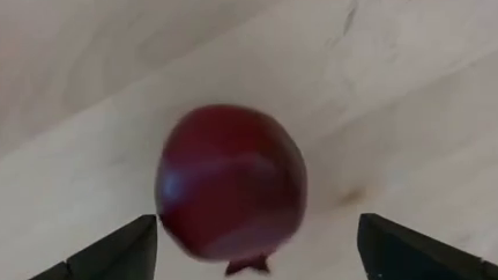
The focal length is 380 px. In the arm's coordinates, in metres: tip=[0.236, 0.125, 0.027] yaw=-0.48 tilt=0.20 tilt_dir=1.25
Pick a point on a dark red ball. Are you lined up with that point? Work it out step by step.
Dark red ball: pixel (232, 182)
Going straight down, the gripper lands at: (255, 229)
Error right in the picture ≈ -0.007 m
Error up in the picture ≈ 0.015 m
Picture right, in the arm's axes = (cos(yaw), sin(yaw)) = (cos(-0.48), sin(-0.48)) = (0.887, -0.462)
Picture up, in the arm's axes = (-sin(yaw), cos(yaw)) = (0.462, 0.887)
Move = error right × picture right + error up × picture up = -0.007 × (0.887, -0.462) + 0.015 × (0.462, 0.887) = (0.001, 0.017) m
Goal = tip + move = (0.236, 0.125) + (0.001, 0.017) = (0.237, 0.142) m
Length of the move = √(0.001² + 0.017²) = 0.017 m
Lined up (within 0.02 m)? 0.017 < 0.02, so yes
